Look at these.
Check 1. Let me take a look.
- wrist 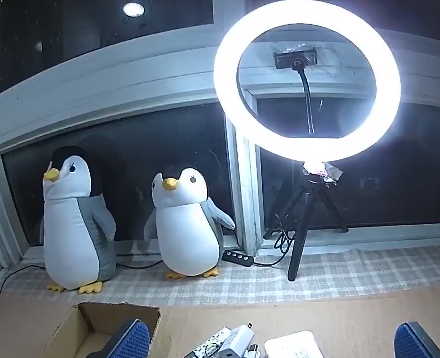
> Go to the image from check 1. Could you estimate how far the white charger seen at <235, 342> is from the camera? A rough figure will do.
The z-distance from the camera to the white charger seen at <235, 342> is 0.34 metres.
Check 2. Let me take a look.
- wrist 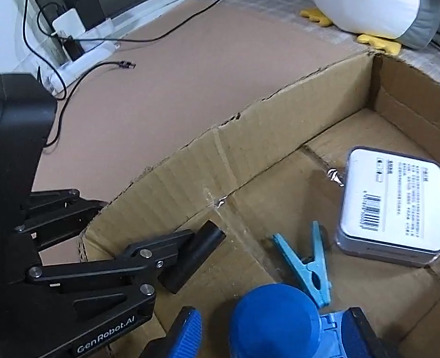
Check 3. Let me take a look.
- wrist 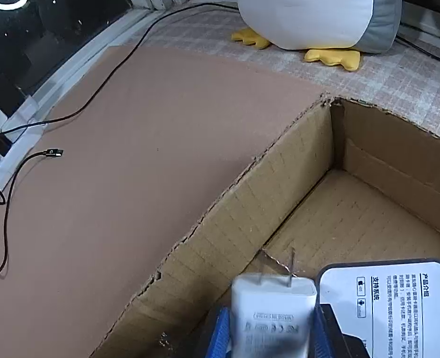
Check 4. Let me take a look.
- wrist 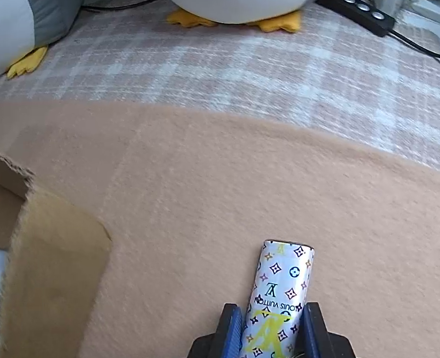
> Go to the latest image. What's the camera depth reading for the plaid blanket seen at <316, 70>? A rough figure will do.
Looking through the camera, the plaid blanket seen at <316, 70> is about 0.17 metres away.
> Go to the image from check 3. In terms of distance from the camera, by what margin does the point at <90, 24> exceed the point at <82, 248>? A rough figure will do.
The depth gap between the point at <82, 248> and the farther point at <90, 24> is 0.24 metres.
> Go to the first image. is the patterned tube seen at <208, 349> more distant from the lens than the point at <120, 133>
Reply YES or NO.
NO
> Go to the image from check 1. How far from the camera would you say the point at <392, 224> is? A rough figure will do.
The distance from the camera to the point at <392, 224> is 0.59 metres.
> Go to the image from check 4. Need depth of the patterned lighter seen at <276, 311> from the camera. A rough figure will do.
Seen from the camera, the patterned lighter seen at <276, 311> lies at a depth of 0.10 metres.
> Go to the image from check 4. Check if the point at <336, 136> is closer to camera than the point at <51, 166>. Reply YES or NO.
YES
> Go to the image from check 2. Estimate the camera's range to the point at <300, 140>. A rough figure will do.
The estimated depth of the point at <300, 140> from the camera is 0.22 metres.
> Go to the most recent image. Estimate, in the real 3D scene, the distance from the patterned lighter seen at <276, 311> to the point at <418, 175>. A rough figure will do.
distance from the patterned lighter seen at <276, 311> to the point at <418, 175> is roughly 0.10 metres
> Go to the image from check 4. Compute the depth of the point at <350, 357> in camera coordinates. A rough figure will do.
The distance between the camera and the point at <350, 357> comes out to 0.07 metres.
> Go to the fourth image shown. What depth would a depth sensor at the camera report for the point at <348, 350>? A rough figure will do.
Relative to the camera, the point at <348, 350> sits at a depth of 0.07 metres.
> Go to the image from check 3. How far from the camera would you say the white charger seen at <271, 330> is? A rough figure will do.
The distance between the camera and the white charger seen at <271, 330> comes out to 0.10 metres.
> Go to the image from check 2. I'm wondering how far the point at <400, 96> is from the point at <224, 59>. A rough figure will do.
Going straight from the point at <224, 59> to the point at <400, 96> covers 0.21 metres.
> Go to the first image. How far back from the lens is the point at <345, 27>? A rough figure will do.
From where the picture was taken, the point at <345, 27> is about 0.29 metres away.
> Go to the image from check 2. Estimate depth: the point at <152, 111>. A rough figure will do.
The camera is separated from the point at <152, 111> by 0.31 metres.
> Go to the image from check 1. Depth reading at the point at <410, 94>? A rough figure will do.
Seen from the camera, the point at <410, 94> lies at a depth of 0.45 metres.
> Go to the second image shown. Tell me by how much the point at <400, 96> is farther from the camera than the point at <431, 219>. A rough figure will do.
Along the viewing axis, the point at <400, 96> lies beyond the point at <431, 219> by 0.06 metres.
